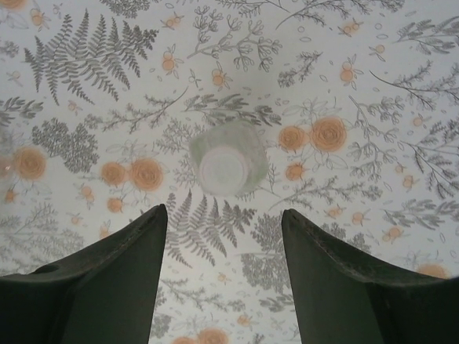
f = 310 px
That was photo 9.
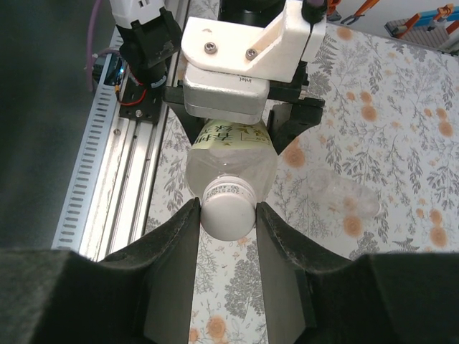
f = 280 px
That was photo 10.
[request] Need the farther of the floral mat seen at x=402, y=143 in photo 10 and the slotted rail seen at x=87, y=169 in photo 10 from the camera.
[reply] The floral mat.
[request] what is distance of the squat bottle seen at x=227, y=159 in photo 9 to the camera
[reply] 19.9 cm.
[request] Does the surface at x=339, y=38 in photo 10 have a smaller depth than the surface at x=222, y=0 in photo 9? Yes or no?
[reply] No.
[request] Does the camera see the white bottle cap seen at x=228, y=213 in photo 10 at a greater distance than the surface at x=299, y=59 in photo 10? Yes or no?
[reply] Yes.
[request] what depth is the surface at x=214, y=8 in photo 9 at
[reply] 32.9 cm.
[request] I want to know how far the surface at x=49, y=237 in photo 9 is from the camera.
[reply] 39.4 cm.
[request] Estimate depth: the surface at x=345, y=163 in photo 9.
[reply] 35.2 cm.
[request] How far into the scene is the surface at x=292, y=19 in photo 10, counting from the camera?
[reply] 11.0 cm.
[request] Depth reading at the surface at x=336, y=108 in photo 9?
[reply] 34.1 cm.
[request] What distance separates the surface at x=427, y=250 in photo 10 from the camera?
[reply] 55.9 cm.
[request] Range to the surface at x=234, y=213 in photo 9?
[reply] 37.1 cm.
